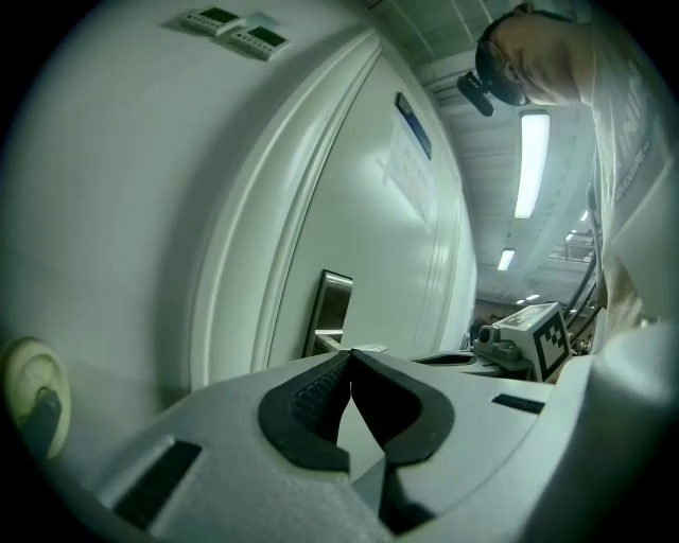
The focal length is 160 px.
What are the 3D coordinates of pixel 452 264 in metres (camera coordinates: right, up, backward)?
(0.701, 0.041, -0.901)

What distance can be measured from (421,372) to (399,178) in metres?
0.481

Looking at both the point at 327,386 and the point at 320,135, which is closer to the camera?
the point at 327,386

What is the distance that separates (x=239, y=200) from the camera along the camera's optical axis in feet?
0.484

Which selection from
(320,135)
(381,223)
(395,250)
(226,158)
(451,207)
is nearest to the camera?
(226,158)

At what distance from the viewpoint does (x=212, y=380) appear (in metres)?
0.141

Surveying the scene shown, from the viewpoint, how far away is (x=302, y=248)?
24.0 cm

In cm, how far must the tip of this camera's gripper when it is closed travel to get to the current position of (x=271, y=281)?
14.7

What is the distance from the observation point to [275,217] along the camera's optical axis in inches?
7.59

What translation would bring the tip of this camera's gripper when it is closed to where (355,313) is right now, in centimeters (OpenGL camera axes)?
(2.2, -3.7, -22.5)

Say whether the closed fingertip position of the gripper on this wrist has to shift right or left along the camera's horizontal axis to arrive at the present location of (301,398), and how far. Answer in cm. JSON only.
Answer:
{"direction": "left", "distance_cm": 2.5}

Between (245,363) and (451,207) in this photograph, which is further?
(451,207)

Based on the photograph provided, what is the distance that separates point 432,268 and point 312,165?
24.61 inches

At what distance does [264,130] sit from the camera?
14.6 cm

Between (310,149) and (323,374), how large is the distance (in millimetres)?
283

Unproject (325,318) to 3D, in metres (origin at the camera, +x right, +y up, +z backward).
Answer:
(-0.029, -0.082, -0.267)

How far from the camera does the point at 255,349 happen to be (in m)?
0.195

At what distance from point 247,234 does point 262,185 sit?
0.063 meters

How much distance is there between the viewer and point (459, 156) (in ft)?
3.980

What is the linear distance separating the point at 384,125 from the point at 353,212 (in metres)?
0.312

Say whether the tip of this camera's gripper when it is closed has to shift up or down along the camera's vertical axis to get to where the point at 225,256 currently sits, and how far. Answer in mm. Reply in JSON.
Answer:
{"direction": "up", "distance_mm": 69}

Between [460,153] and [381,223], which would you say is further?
[460,153]

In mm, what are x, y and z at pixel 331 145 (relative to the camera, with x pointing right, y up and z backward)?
(-19, 231, -251)

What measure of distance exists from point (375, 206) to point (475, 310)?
4810mm

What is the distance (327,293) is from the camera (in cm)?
26.7

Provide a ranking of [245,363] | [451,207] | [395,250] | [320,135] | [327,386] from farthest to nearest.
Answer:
[451,207], [395,250], [320,135], [245,363], [327,386]

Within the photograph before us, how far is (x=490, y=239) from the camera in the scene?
85.19 inches
